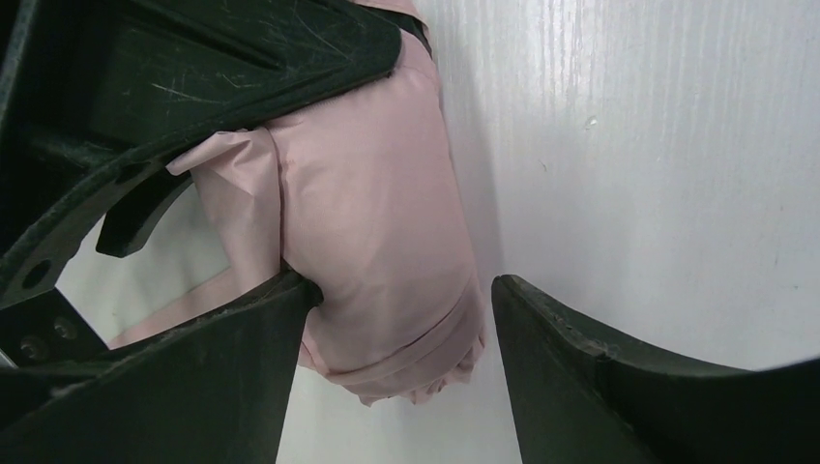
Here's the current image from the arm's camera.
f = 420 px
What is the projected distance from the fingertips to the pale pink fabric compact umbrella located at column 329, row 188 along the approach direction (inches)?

0.2 inches

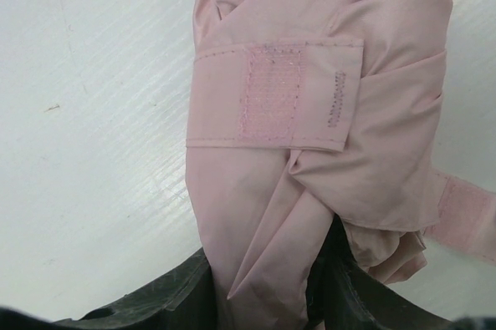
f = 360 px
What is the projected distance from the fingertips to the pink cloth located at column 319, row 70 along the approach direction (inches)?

0.3 inches

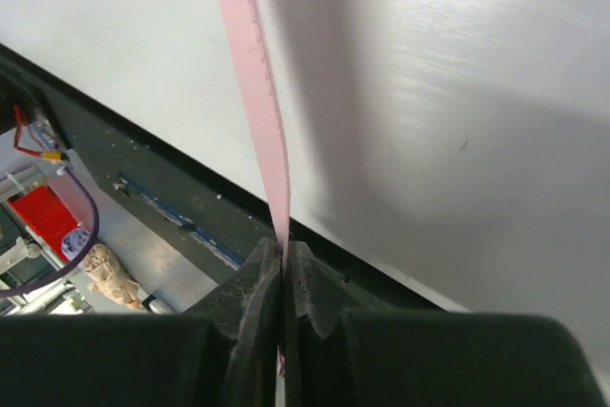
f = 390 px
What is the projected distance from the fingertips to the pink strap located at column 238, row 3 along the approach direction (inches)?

1.1 inches

